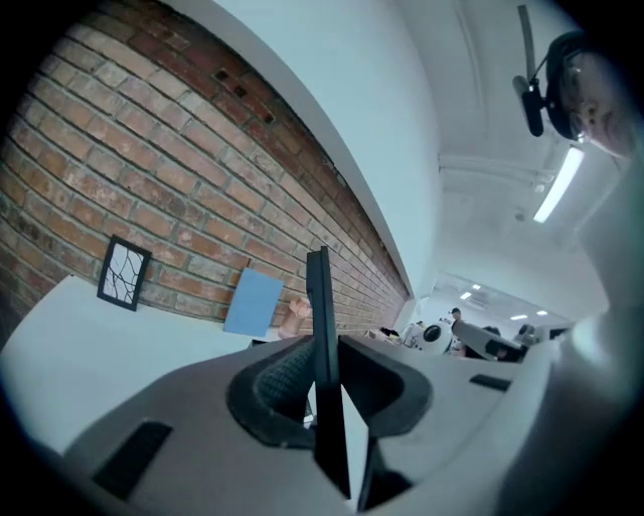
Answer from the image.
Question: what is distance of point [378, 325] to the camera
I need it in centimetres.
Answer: 171cm

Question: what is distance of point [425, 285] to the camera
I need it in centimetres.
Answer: 250cm

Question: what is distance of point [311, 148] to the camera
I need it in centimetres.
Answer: 47cm

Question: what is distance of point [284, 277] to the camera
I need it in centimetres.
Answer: 56cm

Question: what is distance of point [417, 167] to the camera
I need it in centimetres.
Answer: 87cm

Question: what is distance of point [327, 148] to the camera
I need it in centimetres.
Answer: 45cm

